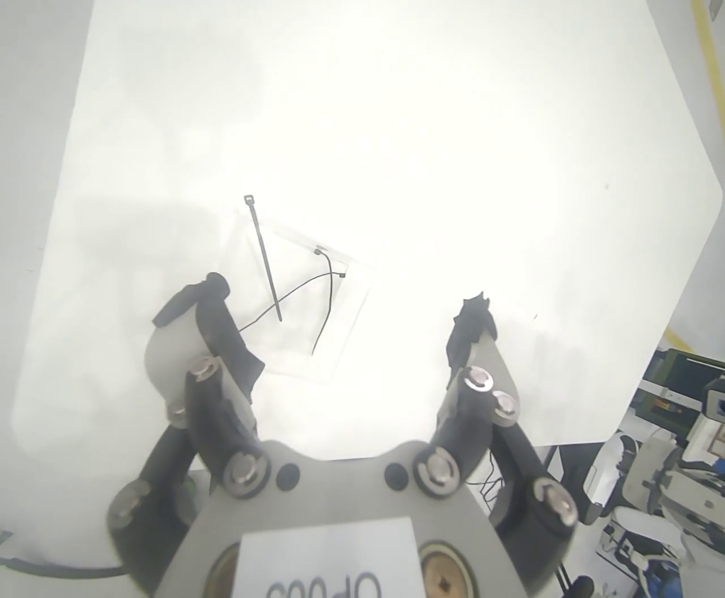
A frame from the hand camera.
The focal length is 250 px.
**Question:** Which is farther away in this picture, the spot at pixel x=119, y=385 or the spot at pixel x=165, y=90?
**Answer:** The spot at pixel x=119, y=385 sits farther back.

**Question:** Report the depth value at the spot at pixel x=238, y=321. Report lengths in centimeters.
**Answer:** Close to 19.1cm.

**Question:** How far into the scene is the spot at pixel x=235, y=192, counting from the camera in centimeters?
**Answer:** 17.2cm.

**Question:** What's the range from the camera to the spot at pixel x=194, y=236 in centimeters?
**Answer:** Looks like 16.8cm.

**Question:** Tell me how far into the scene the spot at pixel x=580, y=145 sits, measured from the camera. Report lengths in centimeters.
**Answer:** I'd estimate 31.1cm.

